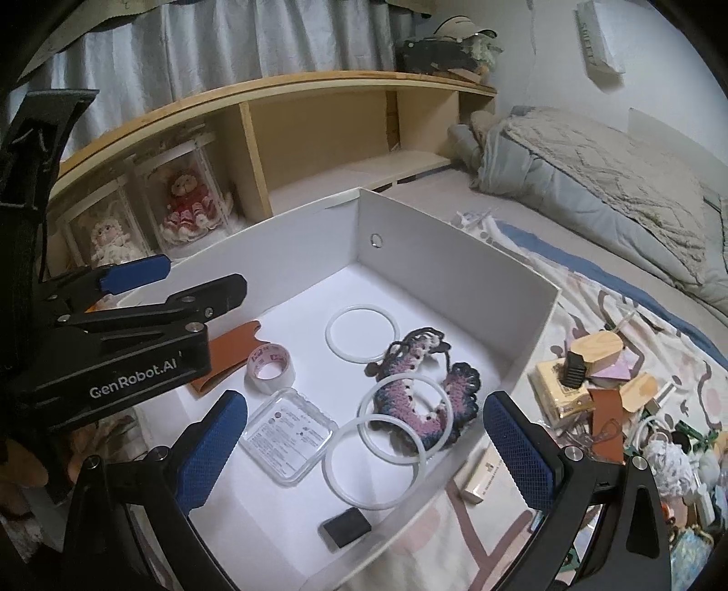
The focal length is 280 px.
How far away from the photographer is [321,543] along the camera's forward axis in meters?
0.16

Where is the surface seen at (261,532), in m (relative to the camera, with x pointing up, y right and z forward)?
(-0.176, -0.085, 0.163)

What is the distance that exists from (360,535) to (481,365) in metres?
0.21

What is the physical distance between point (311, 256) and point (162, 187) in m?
0.38

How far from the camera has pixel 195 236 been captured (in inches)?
17.51

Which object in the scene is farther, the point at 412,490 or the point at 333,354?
the point at 333,354

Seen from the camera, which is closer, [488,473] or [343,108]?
[488,473]

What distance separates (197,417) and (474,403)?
0.27 meters

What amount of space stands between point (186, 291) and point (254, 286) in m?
0.19

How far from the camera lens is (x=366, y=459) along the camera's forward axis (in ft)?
0.70

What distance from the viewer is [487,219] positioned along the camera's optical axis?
1.401ft

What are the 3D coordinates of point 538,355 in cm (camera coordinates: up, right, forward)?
(-5.1, 20.4, 28.8)

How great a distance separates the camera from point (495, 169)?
0.58m

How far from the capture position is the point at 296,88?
364mm

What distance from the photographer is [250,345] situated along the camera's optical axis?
276mm

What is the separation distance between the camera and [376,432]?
0.756 feet

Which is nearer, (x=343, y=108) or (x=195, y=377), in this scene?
(x=195, y=377)

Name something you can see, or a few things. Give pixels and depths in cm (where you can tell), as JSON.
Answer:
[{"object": "orange leather sleeve", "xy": [227, 352], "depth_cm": 26.4}, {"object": "clear square lid", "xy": [288, 438]}, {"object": "small white carton", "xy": [484, 477], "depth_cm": 18.1}, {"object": "small black block", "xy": [346, 527], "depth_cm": 15.7}, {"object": "white open box", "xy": [455, 254], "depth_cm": 27.2}, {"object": "tape roll", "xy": [270, 368], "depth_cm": 26.8}]
